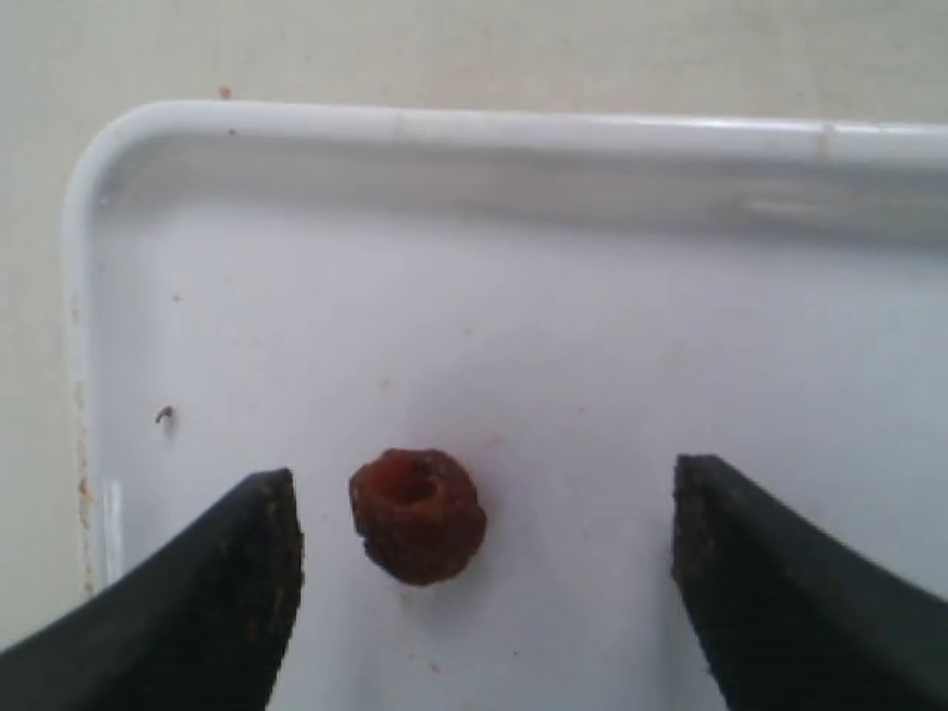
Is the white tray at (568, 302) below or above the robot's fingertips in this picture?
above
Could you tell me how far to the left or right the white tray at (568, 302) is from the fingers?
16 mm to the right
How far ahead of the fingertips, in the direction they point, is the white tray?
28 mm
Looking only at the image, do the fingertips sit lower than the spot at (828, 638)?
no
